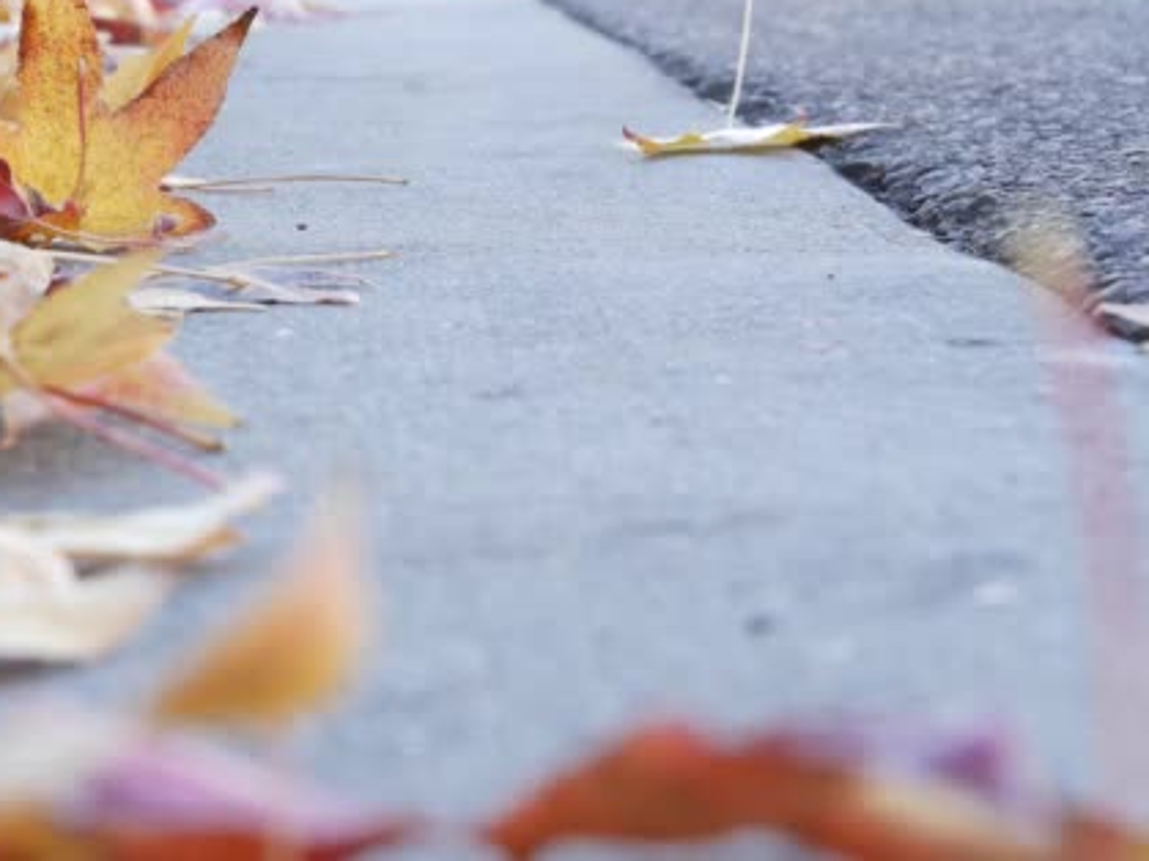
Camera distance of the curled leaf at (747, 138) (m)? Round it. approximately 1.20 metres
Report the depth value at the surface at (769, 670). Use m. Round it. approximately 0.63 metres
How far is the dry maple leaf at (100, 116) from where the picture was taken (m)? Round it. approximately 0.90 metres
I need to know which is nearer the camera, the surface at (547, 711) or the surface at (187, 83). the surface at (547, 711)
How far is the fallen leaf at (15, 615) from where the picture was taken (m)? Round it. approximately 0.63 metres
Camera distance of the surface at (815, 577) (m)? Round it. approximately 0.67 metres
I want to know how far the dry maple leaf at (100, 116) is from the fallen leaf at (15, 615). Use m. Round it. approximately 0.29 metres
